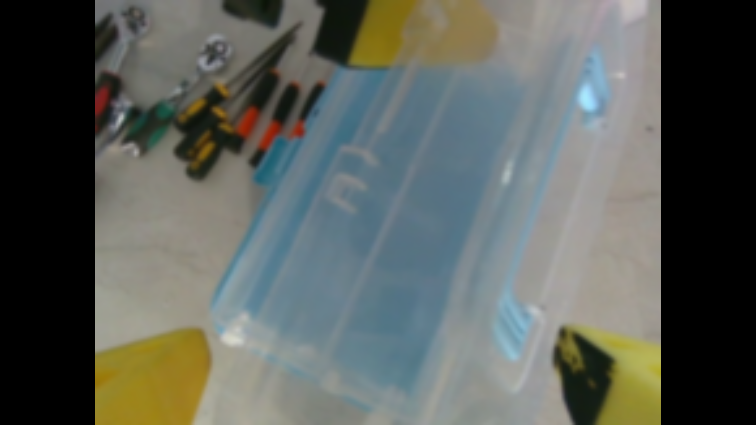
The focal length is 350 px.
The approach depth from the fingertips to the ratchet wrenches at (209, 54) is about 32 centimeters.
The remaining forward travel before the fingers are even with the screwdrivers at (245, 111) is 29 centimeters.
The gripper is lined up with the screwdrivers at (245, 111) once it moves 13 centimeters to the left and 1 centimeter up.
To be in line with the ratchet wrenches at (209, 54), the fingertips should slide 17 centimeters to the left.
